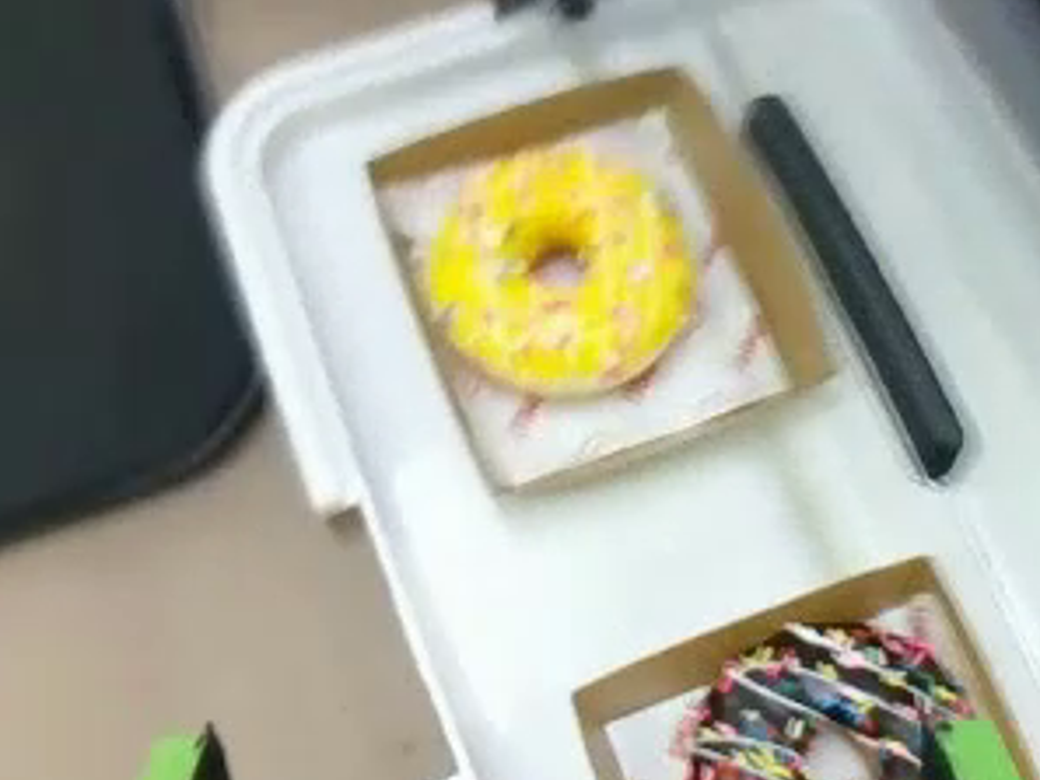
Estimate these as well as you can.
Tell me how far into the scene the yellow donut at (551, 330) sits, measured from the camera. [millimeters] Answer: Roughly 423 millimeters from the viewpoint.
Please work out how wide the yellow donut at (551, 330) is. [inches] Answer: Looks like 3.5 inches.
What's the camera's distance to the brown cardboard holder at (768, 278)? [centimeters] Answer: Depth: 45.2 centimeters.
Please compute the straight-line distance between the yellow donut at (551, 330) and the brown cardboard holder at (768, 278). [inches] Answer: About 3.3 inches.
